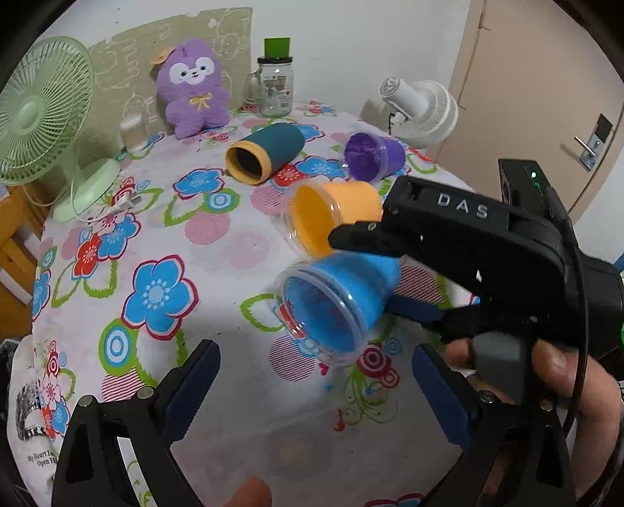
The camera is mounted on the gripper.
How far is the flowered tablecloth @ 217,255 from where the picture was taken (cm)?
approx. 23.2 cm
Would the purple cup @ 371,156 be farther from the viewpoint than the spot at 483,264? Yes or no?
yes
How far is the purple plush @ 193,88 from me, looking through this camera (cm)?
approx. 34.5 cm
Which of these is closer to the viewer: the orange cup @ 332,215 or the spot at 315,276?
the spot at 315,276
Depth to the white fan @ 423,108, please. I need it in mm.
approx. 653 mm
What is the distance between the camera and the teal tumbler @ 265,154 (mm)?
approx. 272 mm
